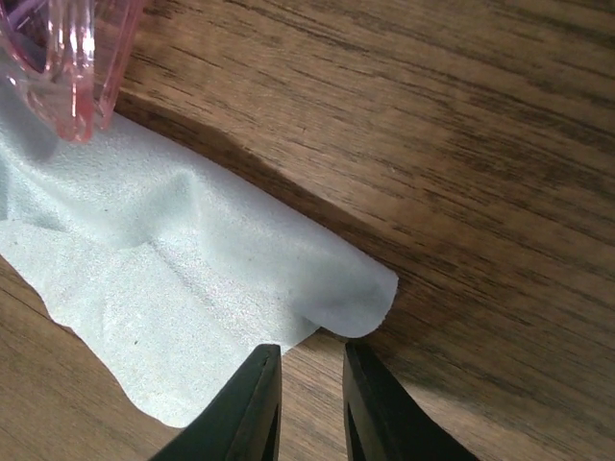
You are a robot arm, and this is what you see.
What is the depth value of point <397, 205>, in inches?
Around 3.2 inches.
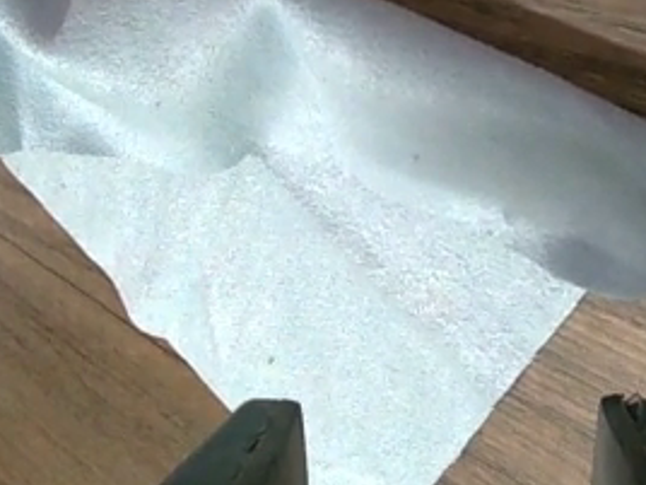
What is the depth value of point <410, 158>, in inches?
Around 4.2 inches.
